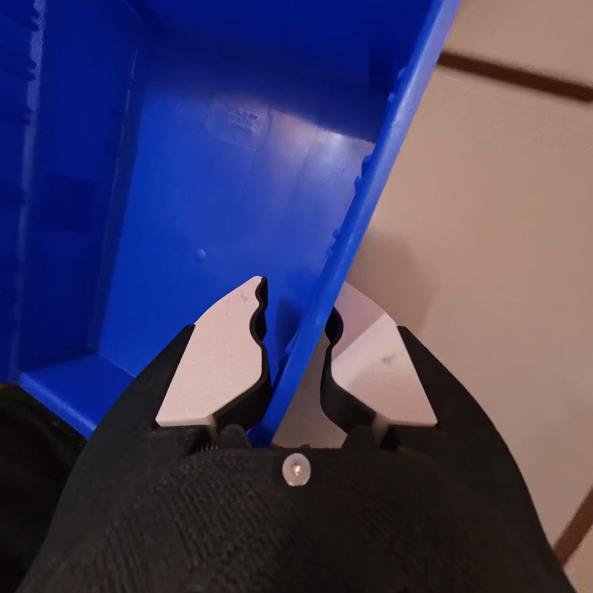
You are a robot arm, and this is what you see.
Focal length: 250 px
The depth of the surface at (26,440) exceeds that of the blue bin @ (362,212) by 315 mm.
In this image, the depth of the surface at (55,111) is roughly 142 mm.
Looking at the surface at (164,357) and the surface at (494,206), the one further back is the surface at (494,206).
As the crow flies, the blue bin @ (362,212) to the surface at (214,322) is 65 mm.
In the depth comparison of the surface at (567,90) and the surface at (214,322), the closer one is the surface at (214,322).
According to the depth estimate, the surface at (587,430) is 231 mm from the camera.
